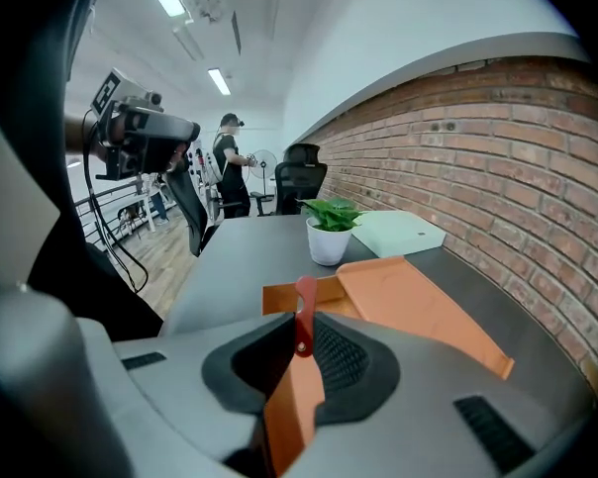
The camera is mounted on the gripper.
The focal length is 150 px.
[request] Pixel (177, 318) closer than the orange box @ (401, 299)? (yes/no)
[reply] No.
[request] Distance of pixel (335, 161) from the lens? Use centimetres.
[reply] Approx. 131.2 centimetres.
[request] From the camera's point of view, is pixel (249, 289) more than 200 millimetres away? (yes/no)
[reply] Yes.
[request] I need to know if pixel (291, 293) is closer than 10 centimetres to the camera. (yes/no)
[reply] No.
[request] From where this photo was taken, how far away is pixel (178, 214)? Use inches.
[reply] Approx. 119.2 inches.
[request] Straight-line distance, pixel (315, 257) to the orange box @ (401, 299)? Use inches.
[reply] Approx. 8.7 inches.
